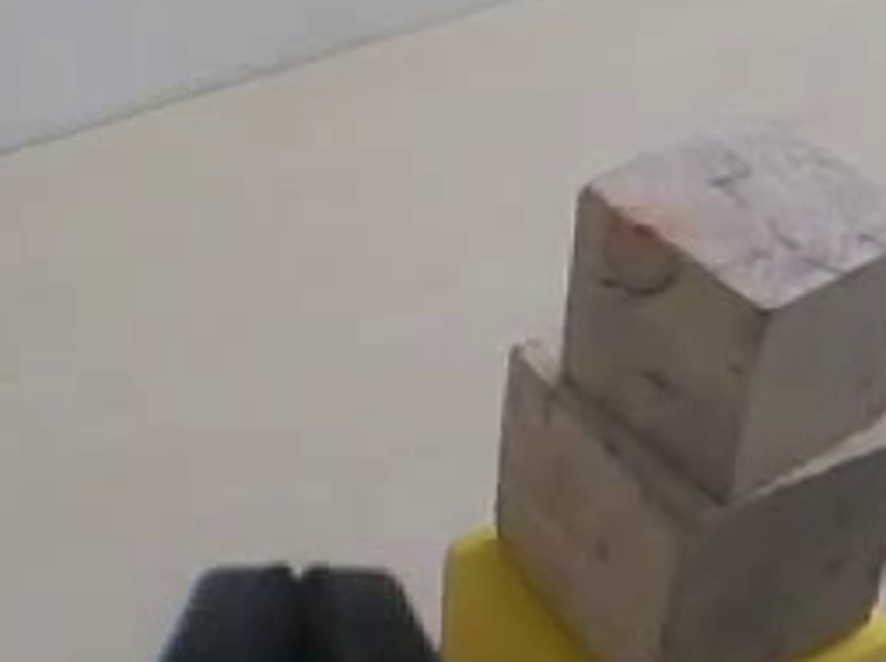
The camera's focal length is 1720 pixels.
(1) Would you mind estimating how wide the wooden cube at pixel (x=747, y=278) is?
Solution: ~2.4 inches
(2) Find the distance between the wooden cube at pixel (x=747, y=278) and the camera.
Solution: ~10.1 inches
